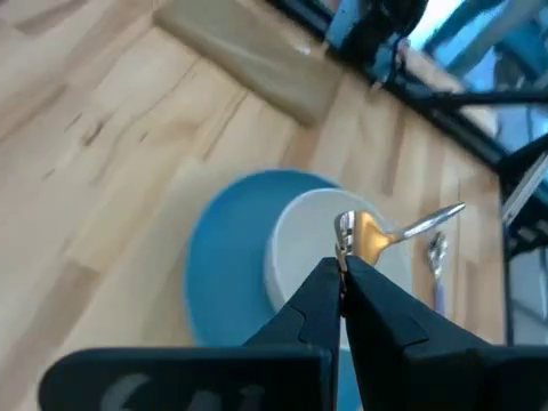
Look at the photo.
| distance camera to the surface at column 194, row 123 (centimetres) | 42.0 |
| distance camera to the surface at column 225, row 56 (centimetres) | 47.4 |
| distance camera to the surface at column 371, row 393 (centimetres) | 7.5 |
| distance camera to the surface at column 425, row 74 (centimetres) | 66.5 |
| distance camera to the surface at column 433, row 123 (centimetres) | 64.7 |
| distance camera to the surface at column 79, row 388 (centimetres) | 3.8 |
